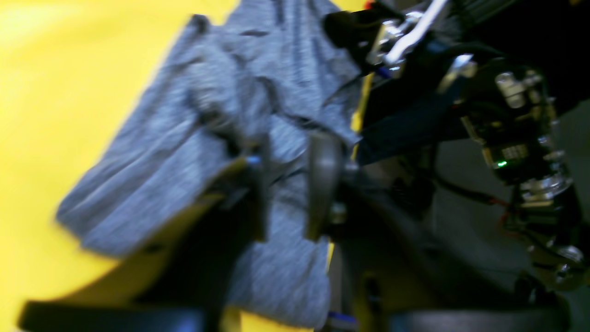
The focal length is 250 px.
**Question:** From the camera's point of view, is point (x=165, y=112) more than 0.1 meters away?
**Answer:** yes

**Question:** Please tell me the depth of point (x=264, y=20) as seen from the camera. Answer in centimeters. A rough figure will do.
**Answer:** Close to 29 centimeters.

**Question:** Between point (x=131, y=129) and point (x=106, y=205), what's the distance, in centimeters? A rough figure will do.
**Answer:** It's about 6 centimeters.

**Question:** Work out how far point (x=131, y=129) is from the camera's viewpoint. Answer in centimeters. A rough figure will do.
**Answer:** It's about 18 centimeters away.

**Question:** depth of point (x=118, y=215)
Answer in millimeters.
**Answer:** Somewhere near 162 millimeters.

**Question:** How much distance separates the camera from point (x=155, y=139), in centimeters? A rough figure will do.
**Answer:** Roughly 18 centimeters from the viewpoint.

